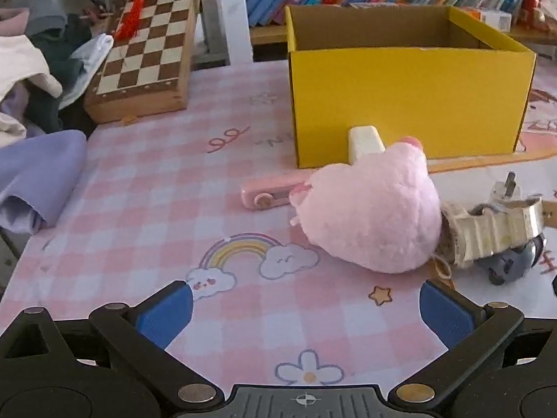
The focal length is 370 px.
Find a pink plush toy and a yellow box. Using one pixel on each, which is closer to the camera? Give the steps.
Pink plush toy: pixel (371, 212), depth ≈ 21.8 cm
Yellow box: pixel (435, 75), depth ≈ 30.7 cm
Depths: 21.8 < 30.7
Answer: pink plush toy
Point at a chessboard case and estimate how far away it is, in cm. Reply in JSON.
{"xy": [144, 75], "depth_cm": 45.9}
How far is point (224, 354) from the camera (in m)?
0.22
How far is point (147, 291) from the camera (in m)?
0.26
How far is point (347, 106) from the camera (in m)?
0.32
